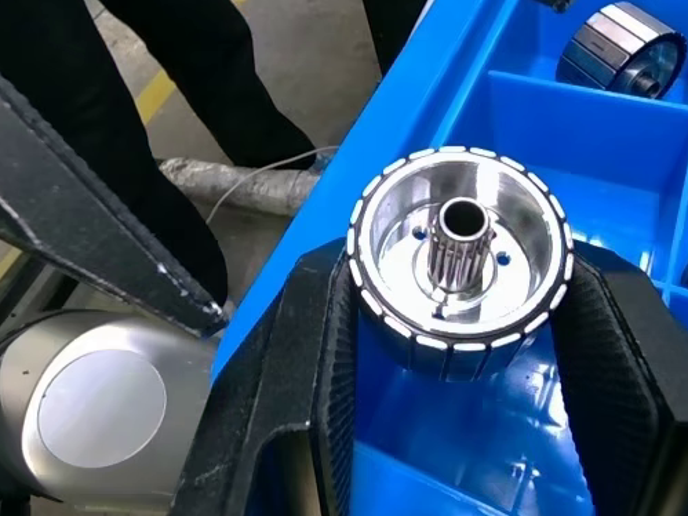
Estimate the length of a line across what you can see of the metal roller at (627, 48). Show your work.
Physical size ≈ 3.6 cm
Edges: (573, 37), (684, 60)
Apparent size = √((684 - 573)² + (60 - 37)²) = 113 px
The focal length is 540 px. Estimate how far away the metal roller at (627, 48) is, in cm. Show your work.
Depth = focal length × physical size / apparent size = 540 × 3.6 / 113 = 17.2 cm
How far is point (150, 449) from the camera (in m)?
0.275
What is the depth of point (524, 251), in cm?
9.1
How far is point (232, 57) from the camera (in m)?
0.833
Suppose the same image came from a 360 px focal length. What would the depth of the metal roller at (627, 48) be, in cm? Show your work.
Depth = focal length × physical size / apparent size = 360 × 3.6 / 113 = 11.5 cm
